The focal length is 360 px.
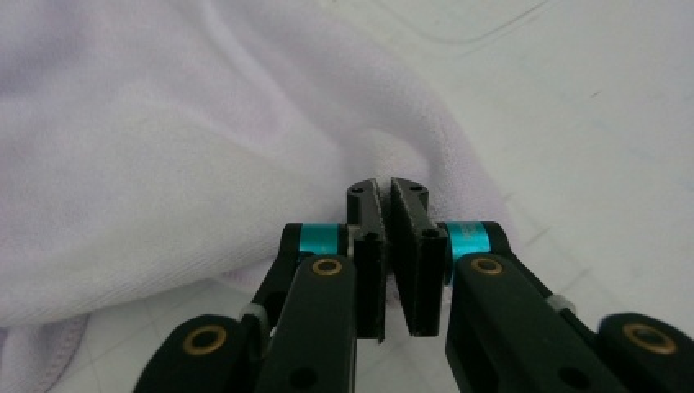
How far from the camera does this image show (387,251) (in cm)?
8.1

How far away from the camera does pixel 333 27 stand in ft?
0.537

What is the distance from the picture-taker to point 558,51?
178mm

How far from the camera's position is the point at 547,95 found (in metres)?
0.166

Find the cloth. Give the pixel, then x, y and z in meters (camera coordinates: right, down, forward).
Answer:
(166, 164), at (-0.082, -0.014, 0.161)

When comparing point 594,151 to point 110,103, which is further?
point 110,103

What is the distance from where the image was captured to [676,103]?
161mm

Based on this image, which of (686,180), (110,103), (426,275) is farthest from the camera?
(110,103)

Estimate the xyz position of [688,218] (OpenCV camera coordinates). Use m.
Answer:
(0.132, 0.009, 0.137)

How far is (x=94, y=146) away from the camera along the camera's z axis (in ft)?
0.556

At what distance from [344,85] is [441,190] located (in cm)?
6.8

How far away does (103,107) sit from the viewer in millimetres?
178

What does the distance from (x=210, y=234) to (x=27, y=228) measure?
8.6 centimetres

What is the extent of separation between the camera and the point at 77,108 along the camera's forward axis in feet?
0.585

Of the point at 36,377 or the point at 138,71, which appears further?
the point at 138,71

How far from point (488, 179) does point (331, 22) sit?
10.0cm

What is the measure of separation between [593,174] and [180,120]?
18.7cm

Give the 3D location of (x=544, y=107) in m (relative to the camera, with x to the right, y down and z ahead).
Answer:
(0.091, -0.041, 0.164)
